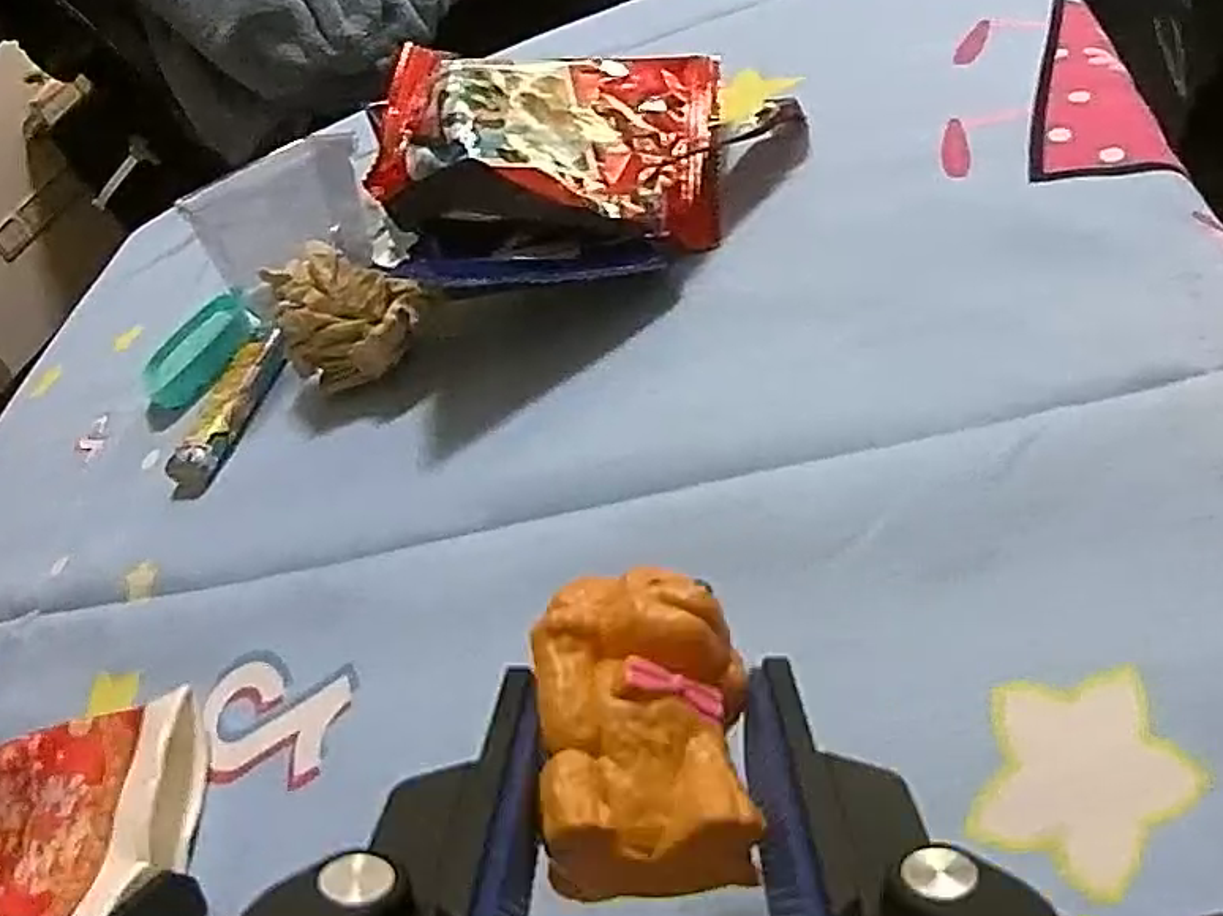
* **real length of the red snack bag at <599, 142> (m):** 0.10
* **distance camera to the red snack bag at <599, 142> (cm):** 28
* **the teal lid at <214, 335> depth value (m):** 0.37
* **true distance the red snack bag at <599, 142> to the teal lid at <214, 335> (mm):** 190
